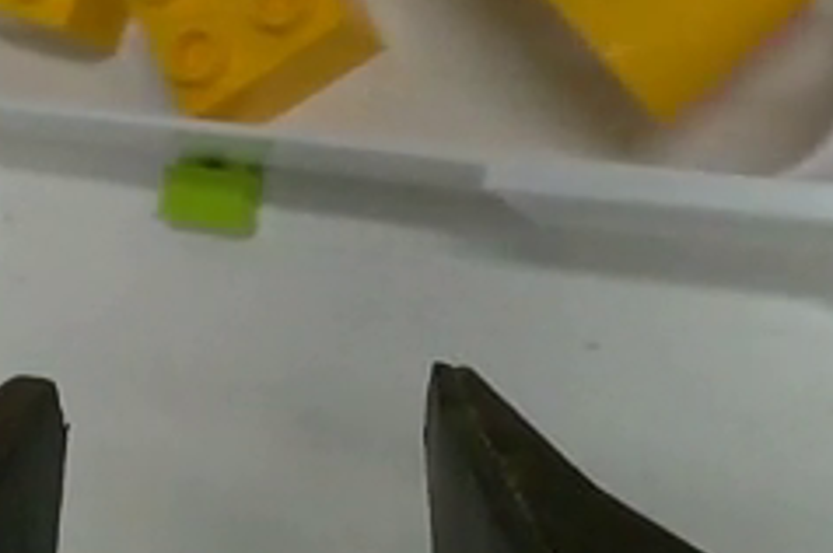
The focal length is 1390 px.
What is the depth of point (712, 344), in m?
0.21
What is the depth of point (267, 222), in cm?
23.8
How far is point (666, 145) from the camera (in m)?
0.21
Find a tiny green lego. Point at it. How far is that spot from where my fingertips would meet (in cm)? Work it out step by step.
Where the fingertips would meet: pixel (241, 402), depth ~ 14.9 cm
Tiny green lego: pixel (211, 190), depth ~ 23.5 cm
Forward = object depth - fingertip depth = 23.5 - 14.9 = 8.6 cm
Right of the fingertips ~ -0.8 cm
Down from the fingertips ~ -2.5 cm
Total distance = sqrt(forward**2 + right**2 + down**2) = sqrt(8.6**2 + (-0.8)**2 + (-2.5)**2) = 9.0 cm
